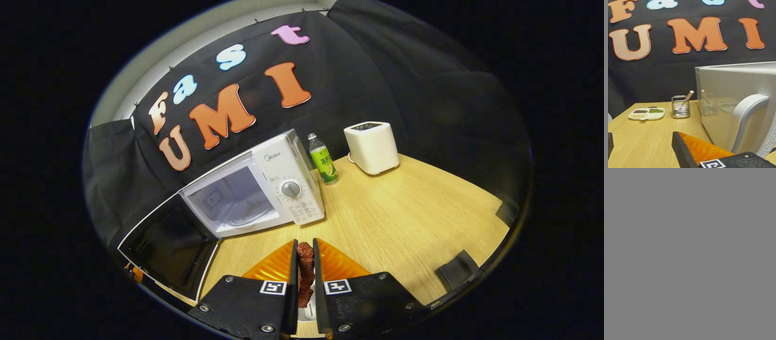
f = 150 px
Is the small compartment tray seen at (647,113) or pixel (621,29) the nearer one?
small compartment tray seen at (647,113)
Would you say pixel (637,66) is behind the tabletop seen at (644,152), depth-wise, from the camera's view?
Yep
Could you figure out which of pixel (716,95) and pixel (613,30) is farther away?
pixel (613,30)
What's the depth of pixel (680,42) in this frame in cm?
98.1
